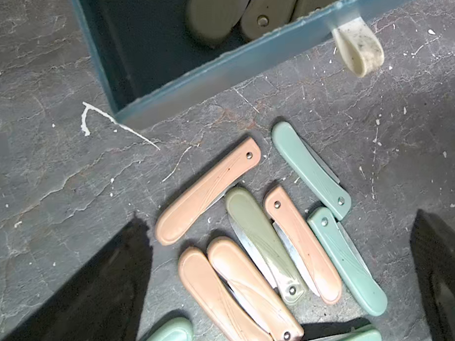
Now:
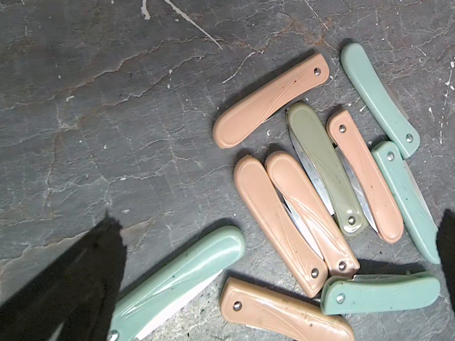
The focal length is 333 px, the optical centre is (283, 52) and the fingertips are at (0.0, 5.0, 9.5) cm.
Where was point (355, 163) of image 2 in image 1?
[292, 235]
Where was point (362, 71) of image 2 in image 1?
[291, 146]
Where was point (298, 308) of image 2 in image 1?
out of view
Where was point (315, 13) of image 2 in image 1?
[246, 99]
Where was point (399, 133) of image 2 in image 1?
[331, 198]
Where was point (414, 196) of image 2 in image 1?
[350, 255]
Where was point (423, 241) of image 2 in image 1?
[362, 297]
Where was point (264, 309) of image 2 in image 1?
out of view
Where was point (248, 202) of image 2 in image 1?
[192, 293]
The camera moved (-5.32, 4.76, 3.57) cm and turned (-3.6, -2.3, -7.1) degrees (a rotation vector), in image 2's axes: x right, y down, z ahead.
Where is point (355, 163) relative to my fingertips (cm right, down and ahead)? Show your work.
Match in image 1: (292, 235)
Lens distortion: small
With the camera's turn undone = (292, 235) rotated by (3.6, 2.3, 7.1) degrees = (284, 209)
Disparity in x = 284 - 355 = -71 px
Pixels from centre = 284 - 283 = 1 px
Depth = (focal length * move right - pixels from centre * move ahead) / disparity = (333 * (-5.32) - 1 * 3.57) / (-71) = (-1771.56 - 3.57) / (-71) = -1775.13 / (-71) = 25.0 cm
Right of the camera ≈ 5.4 cm
Down from the camera ≈ 7.8 cm
From the fingertips = (right, down, depth) - fingertips = (5.4, 7.8, 25.0) - (0.0, 5.0, 9.5) = (5.4, 2.8, 15.5) cm
Would the fingertips close on that exact spot? no
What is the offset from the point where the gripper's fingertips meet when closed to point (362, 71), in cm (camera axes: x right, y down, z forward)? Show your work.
Match in image 1: (291, 146)
Lens distortion: small
With the camera's turn undone = (291, 146) rotated by (3.6, 2.3, 7.1) degrees = (294, 125)
Disparity in x = 294 - 362 = -68 px
Pixels from centre = 294 - 283 = 11 px
Depth = (focal length * move right - pixels from centre * move ahead) / disparity = (333 * (-5.32) - 11 * 3.57) / (-68) = (-1771.56 - 39.27) / (-68) = -1810.83 / (-68) = 26.6 cm
Right of the camera = (x - centre x) * depth / focal length = (362 - 283) * 26.6 / 333 = 6.3 cm
Down from the camera = (y - centre y) * depth / focal length = (71 - 52) * 26.6 / 333 = 1.5 cm
From the fingertips = (right, down, depth) - fingertips = (6.3, 1.5, 26.6) - (0.0, 5.0, 9.5) = (6.3, -3.5, 17.1) cm
Would the fingertips close on that exact spot? no
